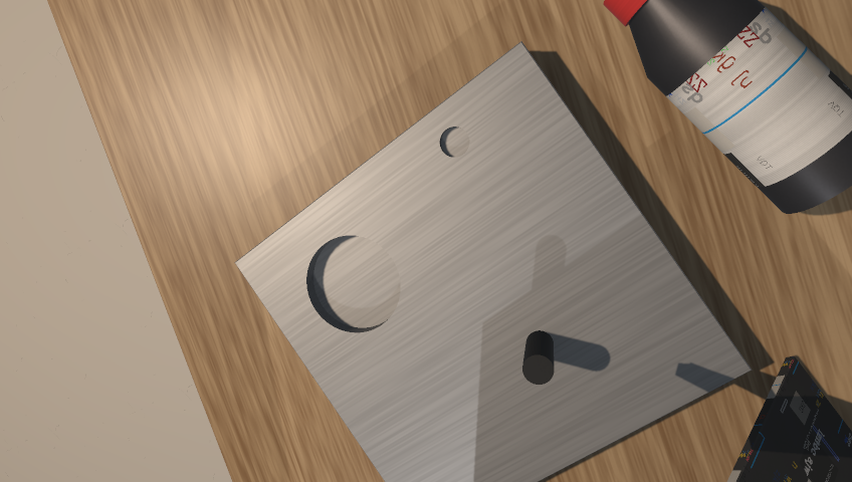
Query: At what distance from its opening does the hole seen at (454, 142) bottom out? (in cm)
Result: 0.3 centimetres
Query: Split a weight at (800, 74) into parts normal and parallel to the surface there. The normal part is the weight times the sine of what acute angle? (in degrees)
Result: 68°
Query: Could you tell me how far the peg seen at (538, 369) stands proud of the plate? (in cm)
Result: 3.3 centimetres
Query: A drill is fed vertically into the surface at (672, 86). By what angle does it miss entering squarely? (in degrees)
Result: 69°
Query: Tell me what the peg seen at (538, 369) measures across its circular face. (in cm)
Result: 1.2 centimetres
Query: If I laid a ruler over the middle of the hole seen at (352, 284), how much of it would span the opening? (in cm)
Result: 4.9 centimetres
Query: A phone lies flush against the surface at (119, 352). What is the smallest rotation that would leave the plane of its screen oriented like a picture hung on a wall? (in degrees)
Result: 90°
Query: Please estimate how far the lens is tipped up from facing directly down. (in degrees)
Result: 15°
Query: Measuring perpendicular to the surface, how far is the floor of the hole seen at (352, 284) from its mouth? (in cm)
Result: 0.8 centimetres
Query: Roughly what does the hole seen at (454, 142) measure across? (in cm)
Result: 1.4 centimetres
